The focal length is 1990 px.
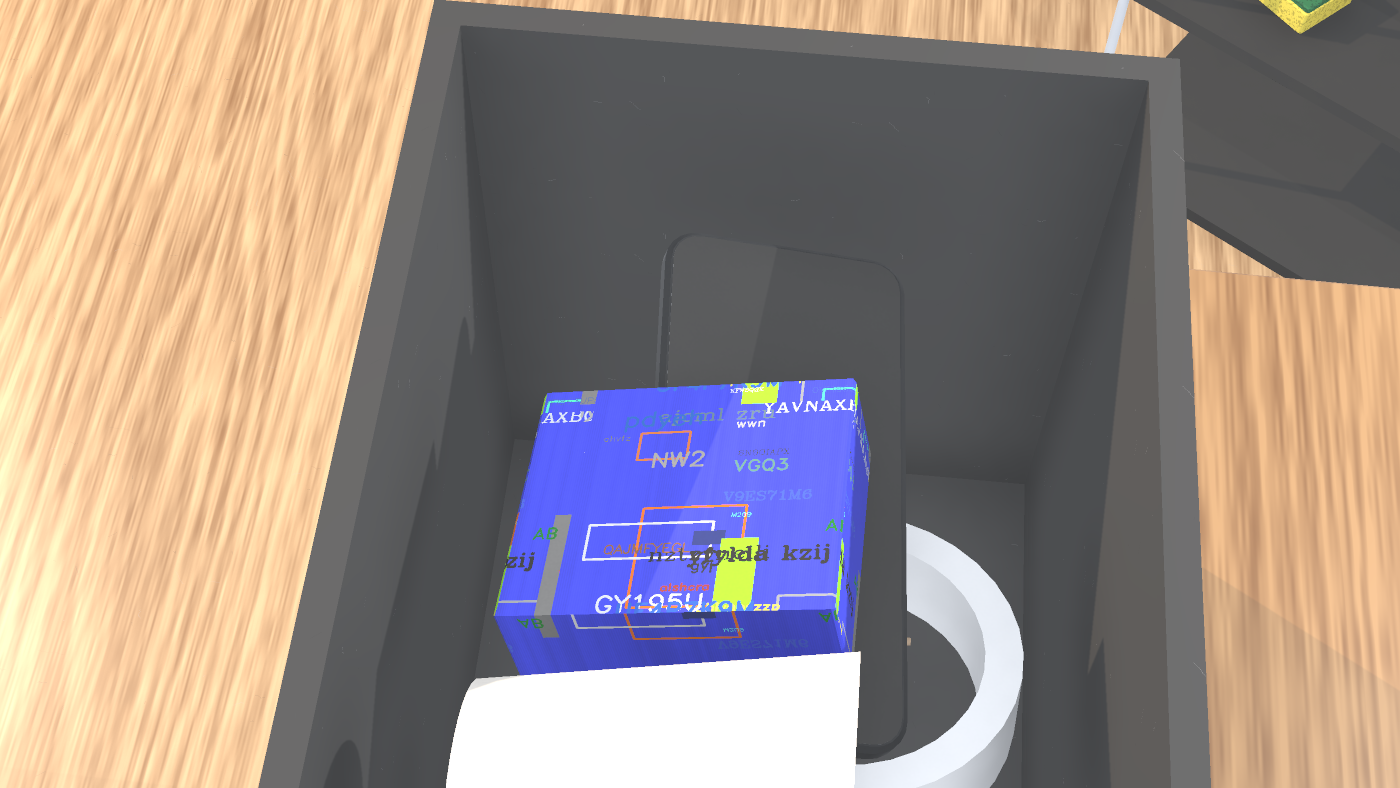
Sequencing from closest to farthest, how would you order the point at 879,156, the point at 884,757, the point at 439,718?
the point at 879,156, the point at 439,718, the point at 884,757

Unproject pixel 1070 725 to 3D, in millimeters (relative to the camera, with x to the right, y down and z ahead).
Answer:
(104, 93, 560)

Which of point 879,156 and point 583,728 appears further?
point 879,156

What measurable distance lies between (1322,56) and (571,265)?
1.17 metres

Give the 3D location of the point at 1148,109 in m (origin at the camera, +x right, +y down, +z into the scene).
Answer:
(0.117, -0.074, 0.521)

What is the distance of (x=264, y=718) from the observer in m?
1.55

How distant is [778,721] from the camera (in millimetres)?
425

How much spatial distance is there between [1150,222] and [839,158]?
9.9cm

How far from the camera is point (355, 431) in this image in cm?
46.4

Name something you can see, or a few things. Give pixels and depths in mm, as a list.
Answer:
- box (688, 527): 493 mm

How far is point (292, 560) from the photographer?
5.341 feet

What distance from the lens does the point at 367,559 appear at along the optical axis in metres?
0.47

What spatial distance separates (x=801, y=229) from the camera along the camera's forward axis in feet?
1.95

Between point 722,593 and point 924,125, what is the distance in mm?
152

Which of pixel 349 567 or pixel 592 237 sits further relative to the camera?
pixel 592 237

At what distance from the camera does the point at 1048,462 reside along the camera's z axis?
25.66 inches

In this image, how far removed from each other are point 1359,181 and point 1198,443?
1.21 metres

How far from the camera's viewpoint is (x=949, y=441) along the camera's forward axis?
689 millimetres
